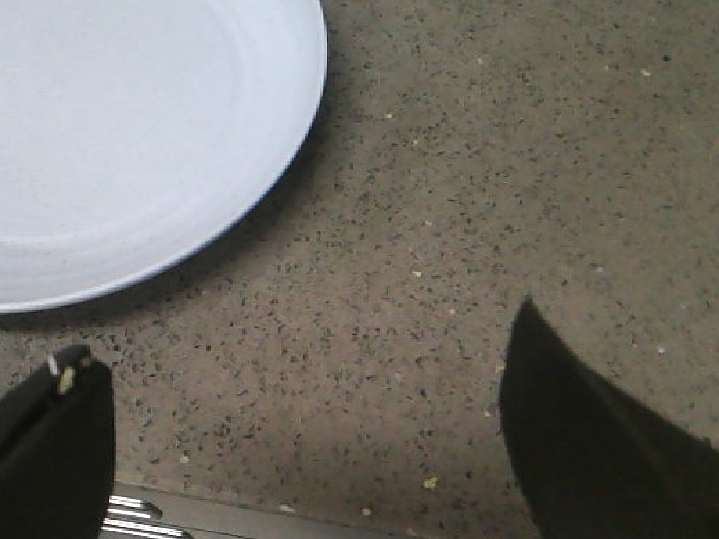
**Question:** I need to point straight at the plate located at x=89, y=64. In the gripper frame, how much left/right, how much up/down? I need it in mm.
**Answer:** 93 millimetres left, 21 millimetres up.

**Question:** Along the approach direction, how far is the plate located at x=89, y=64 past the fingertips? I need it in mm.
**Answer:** Approximately 207 millimetres.

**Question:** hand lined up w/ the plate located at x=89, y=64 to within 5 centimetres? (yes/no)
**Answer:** no

